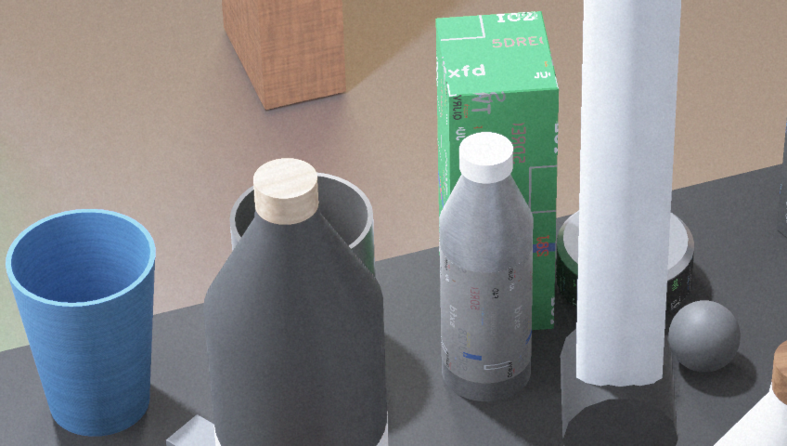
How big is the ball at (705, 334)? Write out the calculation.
Physical span ≈ 4.2 cm
Edge pixels: (679, 361), (729, 311)
Span in pixels = √((729 - 679)² + (361 - 311)²) = 71 px
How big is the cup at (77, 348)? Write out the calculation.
Physical span ≈ 13.2 cm
Edge pixels: (74, 432), (82, 209)
Span in pixels = √((82 - 74)² + (432 - 209)²) = 223 px
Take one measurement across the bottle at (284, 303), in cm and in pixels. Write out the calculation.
Physical span ≈ 8.7 cm
Edge pixels: (203, 306), (382, 300)
Span in pixels = √((382 - 203)² + (306 - 300)²) = 179 px
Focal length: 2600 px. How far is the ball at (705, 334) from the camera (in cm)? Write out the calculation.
Depth = focal length · physical span / span in pixels = 2600 · 4.2 / 71 = 153.8 cm
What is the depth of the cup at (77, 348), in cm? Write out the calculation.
Depth = focal length · physical span / span in pixels = 2600 · 13.2 / 223 = 153.9 cm
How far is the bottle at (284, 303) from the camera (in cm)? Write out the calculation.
Depth = focal length · physical span / span in pixels = 2600 · 8.7 / 179 = 126.4 cm
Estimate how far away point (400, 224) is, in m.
3.065
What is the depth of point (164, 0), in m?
3.430
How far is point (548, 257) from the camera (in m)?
1.557
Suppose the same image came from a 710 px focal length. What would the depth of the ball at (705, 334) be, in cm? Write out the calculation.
Depth = focal length · physical span / span in pixels = 710 · 4.2 / 71 = 42.0 cm
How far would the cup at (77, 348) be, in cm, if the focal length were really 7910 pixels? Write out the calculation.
Depth = focal length · physical span / span in pixels = 7910 · 13.2 / 223 = 468.2 cm
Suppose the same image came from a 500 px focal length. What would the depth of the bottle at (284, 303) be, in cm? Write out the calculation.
Depth = focal length · physical span / span in pixels = 500 · 8.7 / 179 = 24.3 cm
